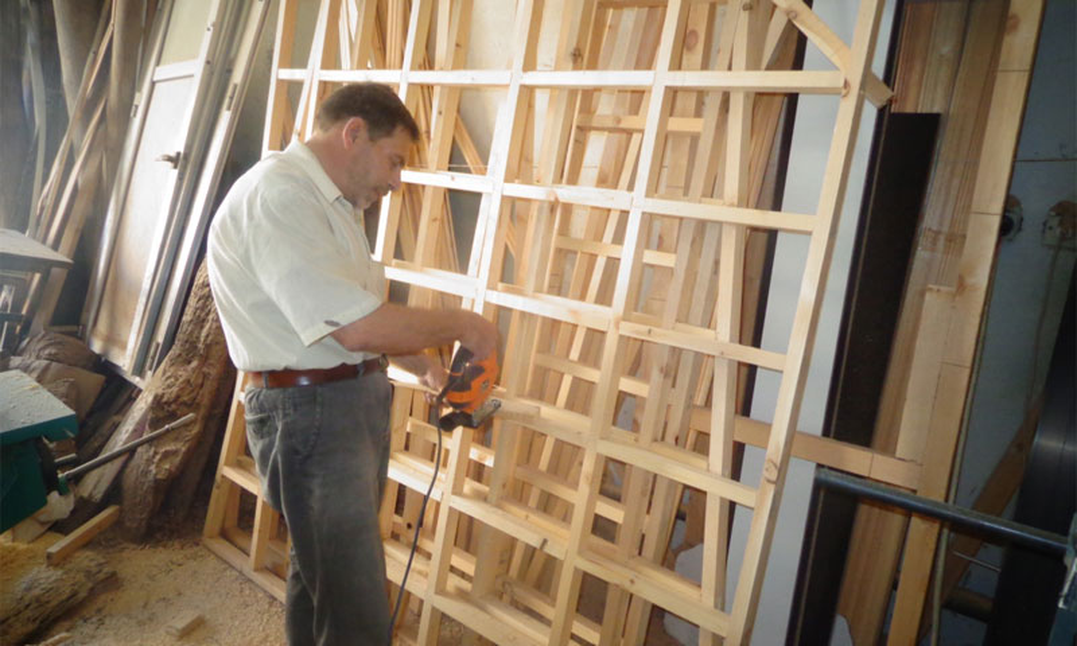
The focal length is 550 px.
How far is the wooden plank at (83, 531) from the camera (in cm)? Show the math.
Endpoints: (46, 560), (120, 510)
Real size ≈ 39.7 cm
Size in the image = √((120 - 46)² + (560 - 510)²) = 89 px
Depth = focal length · real size / size in the image = 550 · 39.7 / 89 = 245.3 cm
